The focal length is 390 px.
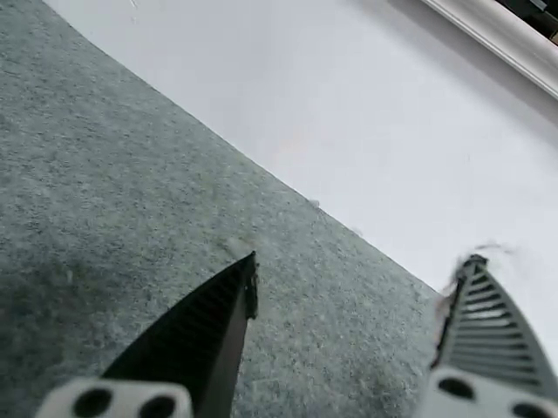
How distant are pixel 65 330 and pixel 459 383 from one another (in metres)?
0.20

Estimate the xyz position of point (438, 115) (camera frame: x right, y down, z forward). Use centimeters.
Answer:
(16.9, -10.0, 41.9)

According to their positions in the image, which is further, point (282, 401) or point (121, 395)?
point (282, 401)

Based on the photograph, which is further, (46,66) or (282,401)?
(46,66)

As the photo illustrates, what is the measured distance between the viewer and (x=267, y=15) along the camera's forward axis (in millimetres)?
428

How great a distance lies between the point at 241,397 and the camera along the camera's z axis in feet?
0.78

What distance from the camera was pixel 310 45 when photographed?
1.400 ft

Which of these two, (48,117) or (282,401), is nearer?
(282,401)

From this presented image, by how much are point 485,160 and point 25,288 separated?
428 millimetres

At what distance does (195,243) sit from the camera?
322mm

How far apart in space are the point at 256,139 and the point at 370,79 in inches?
5.92

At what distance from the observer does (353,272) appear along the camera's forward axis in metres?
0.43

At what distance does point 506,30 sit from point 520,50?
2.3 centimetres

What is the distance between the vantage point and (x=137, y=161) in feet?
1.20

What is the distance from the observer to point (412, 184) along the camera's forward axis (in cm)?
45.6

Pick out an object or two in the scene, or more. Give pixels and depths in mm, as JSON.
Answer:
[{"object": "white floor", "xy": [366, 112], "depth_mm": 438}]

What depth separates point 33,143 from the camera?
308mm

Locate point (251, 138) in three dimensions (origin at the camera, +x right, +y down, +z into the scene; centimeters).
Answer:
(-3.4, -8.9, 48.8)
